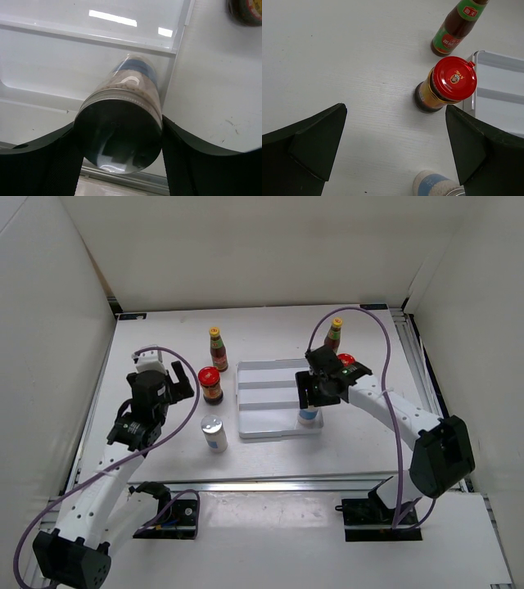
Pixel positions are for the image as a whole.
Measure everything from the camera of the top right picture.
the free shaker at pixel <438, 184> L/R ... Right.
